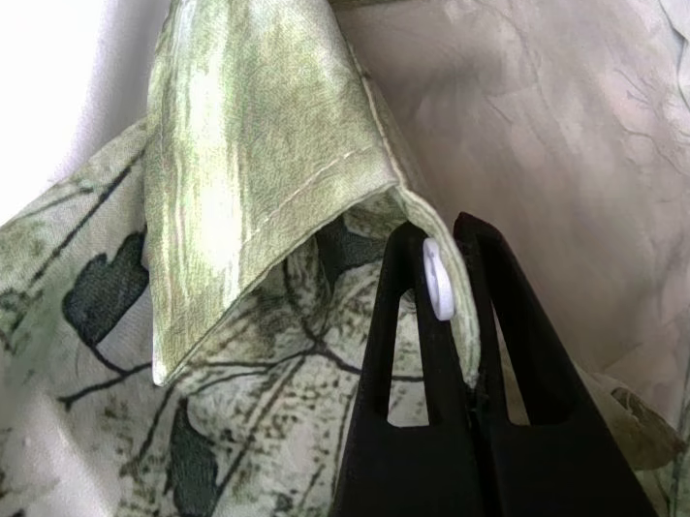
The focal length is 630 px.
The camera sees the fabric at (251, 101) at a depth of 12.0cm.
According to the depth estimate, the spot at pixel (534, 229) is 19.8cm from the camera.
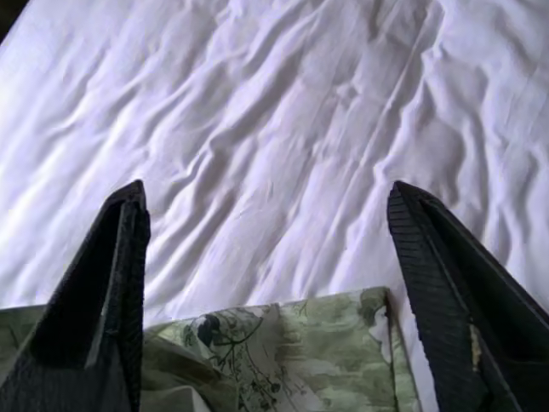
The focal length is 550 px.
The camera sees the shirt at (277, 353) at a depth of 46.4cm.
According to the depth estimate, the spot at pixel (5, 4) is 147.4cm from the camera.
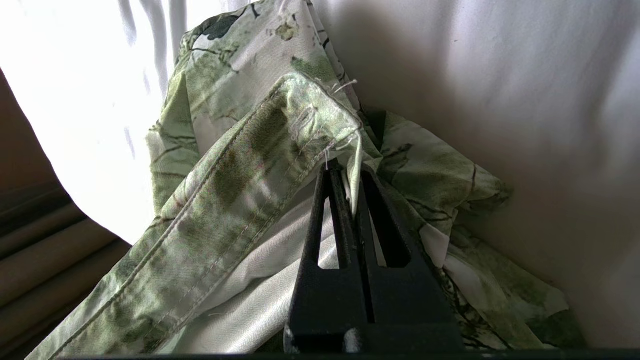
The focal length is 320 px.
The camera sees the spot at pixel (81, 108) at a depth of 39.8cm.
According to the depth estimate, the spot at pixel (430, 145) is 15.6cm from the camera.
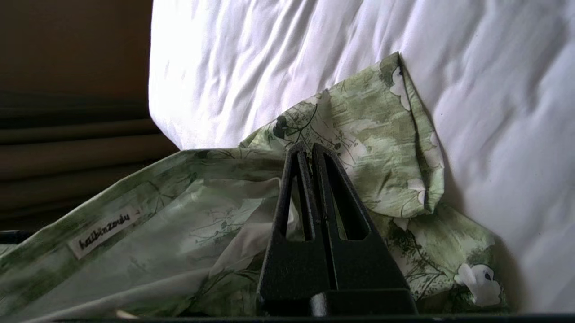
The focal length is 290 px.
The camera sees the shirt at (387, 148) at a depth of 31.4cm.
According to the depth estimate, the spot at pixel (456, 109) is 27.1cm from the camera.
